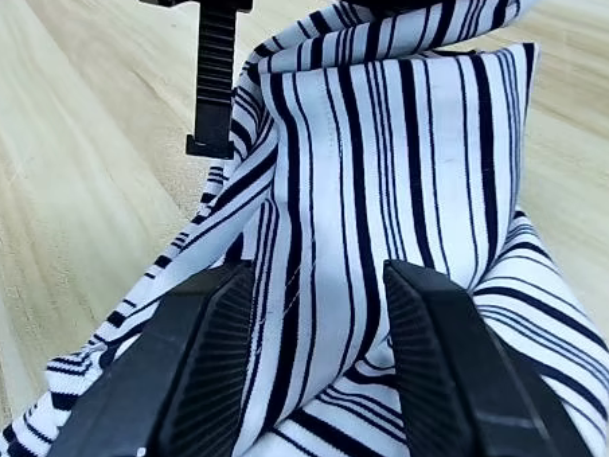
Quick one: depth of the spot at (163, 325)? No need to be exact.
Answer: 7 centimetres.
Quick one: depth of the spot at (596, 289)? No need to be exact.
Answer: 12 centimetres.
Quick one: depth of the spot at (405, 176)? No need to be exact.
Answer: 12 centimetres.
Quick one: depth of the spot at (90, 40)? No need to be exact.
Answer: 34 centimetres.
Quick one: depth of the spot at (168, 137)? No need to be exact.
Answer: 23 centimetres.
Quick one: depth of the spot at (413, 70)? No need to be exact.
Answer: 11 centimetres.
